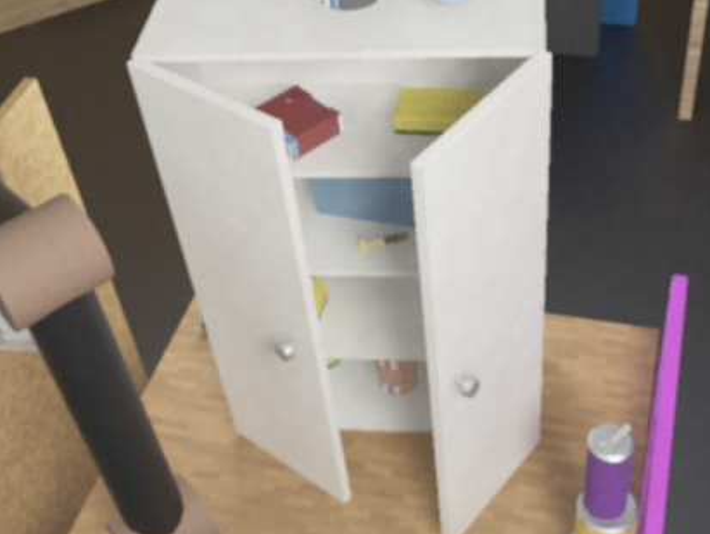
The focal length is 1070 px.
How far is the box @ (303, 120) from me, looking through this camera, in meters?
1.3

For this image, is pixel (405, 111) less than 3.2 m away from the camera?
Yes

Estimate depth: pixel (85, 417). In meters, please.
1.2

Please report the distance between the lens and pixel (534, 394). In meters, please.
1.5

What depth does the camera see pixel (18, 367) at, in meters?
1.8

